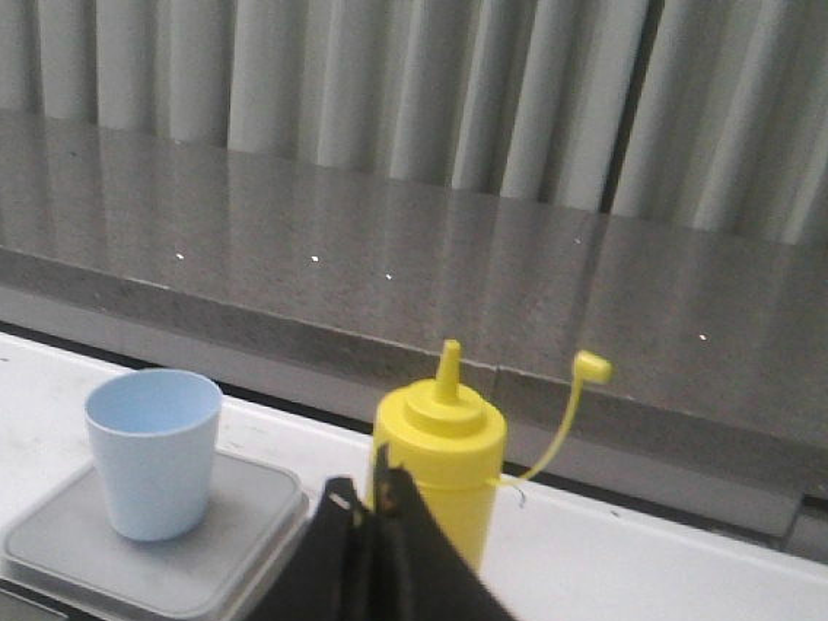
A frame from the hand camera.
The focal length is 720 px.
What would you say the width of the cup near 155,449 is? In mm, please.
64 mm
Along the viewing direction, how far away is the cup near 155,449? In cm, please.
38.2 cm
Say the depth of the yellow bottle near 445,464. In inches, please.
12.3 in
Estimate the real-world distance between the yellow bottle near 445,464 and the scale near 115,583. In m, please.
0.205 m
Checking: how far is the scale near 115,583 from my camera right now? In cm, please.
39.5 cm
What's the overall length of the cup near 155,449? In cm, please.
10.1 cm
